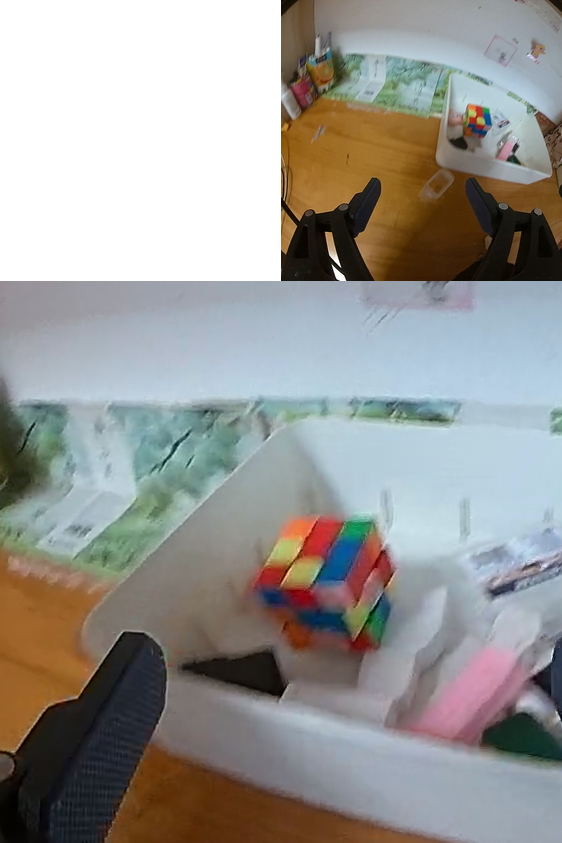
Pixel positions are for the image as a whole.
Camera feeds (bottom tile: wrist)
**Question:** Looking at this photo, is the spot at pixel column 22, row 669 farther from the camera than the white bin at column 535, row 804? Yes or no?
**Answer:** Yes

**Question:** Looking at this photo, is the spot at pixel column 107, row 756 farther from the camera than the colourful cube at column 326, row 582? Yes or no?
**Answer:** No

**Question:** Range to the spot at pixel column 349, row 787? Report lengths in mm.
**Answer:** 253

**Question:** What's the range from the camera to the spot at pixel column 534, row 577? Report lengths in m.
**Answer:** 0.332

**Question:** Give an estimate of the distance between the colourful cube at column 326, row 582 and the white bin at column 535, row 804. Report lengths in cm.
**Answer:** 15.1

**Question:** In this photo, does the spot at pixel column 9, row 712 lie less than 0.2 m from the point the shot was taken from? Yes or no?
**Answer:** No

